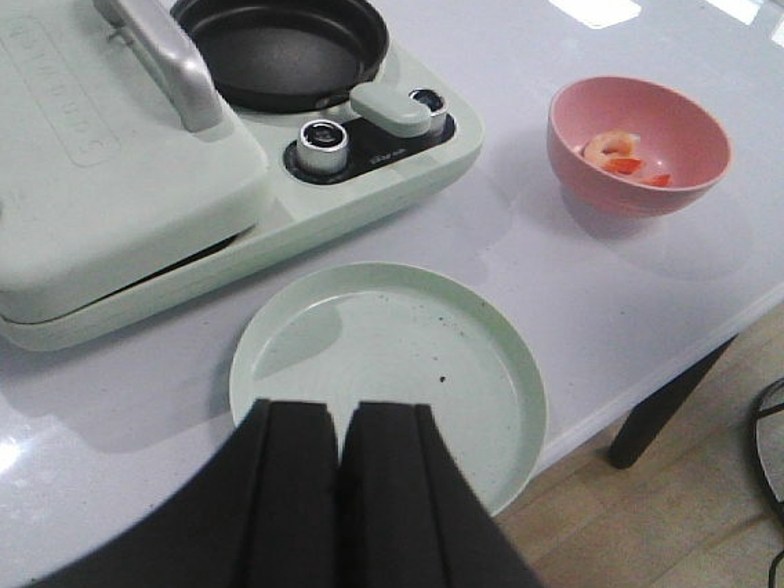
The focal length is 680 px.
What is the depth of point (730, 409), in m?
1.396
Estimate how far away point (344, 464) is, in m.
0.107
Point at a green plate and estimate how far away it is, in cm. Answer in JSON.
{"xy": [356, 333], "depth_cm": 43.5}
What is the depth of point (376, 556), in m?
0.076
